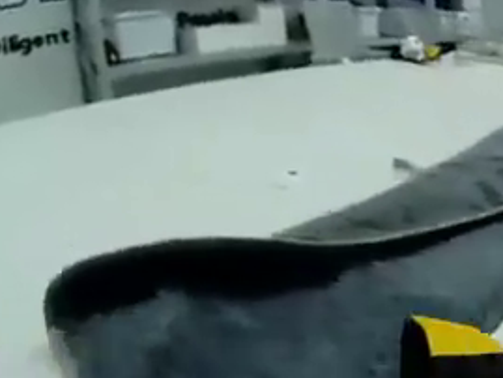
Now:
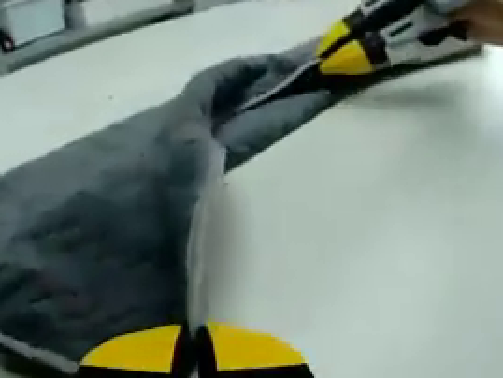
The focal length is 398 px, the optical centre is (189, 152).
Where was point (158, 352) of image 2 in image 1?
moved
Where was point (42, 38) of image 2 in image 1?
[150, 57]
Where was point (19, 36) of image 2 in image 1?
[126, 51]
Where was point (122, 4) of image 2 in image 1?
[235, 37]
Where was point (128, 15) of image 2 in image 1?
[240, 49]
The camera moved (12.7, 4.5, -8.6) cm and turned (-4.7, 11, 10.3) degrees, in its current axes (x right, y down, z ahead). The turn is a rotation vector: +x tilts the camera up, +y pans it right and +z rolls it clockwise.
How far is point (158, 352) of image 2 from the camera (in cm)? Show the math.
Match in image 1: it moved, so can't triangulate
Depth ≈ 9.1 cm
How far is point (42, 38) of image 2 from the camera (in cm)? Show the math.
Match in image 1: (150, 57)
Lens distortion: too large to triangulate
Depth ≈ 222.2 cm
